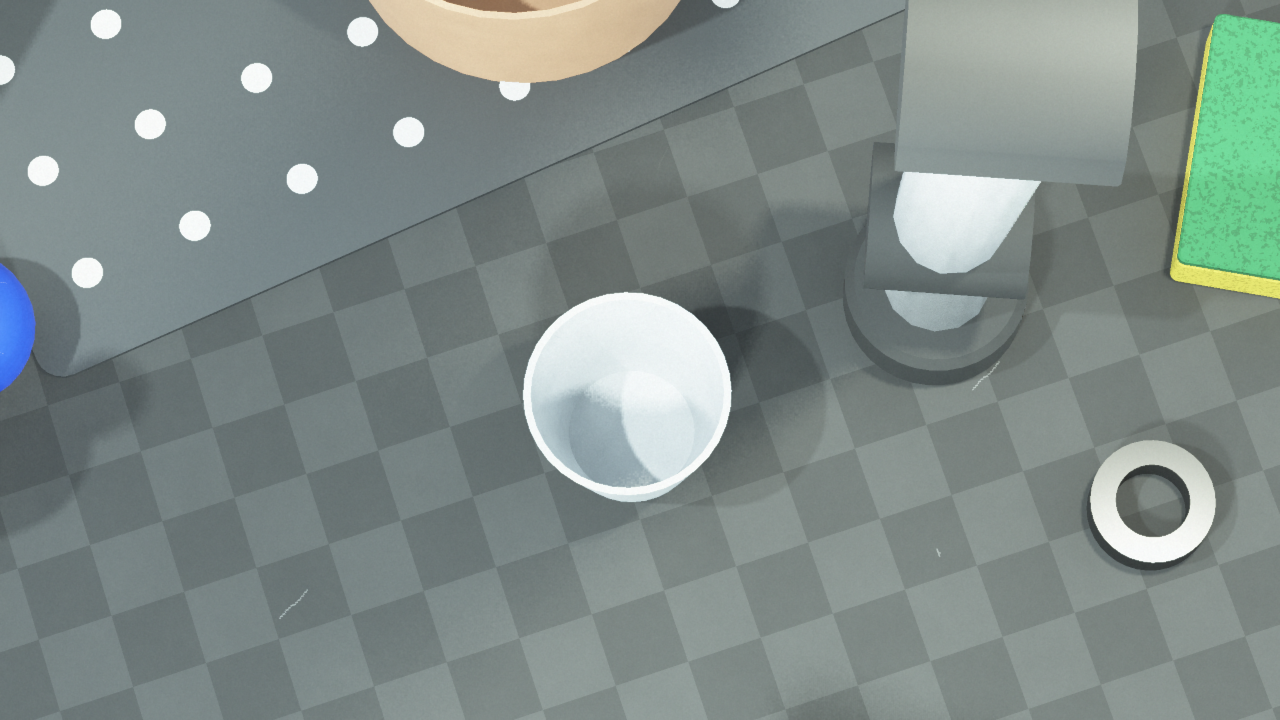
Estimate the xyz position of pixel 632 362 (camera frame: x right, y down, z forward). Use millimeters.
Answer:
(-3, 1, 1696)

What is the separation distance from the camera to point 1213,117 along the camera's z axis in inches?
66.71

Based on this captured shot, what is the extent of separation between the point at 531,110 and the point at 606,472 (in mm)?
168

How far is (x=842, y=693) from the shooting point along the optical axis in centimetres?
167.2

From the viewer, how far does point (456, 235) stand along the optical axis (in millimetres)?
1725

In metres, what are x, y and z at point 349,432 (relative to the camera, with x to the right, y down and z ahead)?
(-0.127, 0.032, 1.705)

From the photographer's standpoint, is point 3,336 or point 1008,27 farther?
point 3,336

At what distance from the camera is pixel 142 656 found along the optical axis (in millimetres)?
1683

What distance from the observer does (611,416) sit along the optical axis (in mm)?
1700

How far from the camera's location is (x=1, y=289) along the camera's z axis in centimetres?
166.4

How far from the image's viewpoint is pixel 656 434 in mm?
1697

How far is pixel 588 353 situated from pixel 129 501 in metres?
0.21

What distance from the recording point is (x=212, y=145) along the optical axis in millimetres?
1735

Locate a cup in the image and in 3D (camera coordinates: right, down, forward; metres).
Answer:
(627, 395), at (-0.005, 0.015, 1.702)

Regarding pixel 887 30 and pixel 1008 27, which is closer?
pixel 1008 27

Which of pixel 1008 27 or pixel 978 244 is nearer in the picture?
pixel 1008 27

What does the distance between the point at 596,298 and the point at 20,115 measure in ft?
0.95

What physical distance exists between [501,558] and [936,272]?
247mm
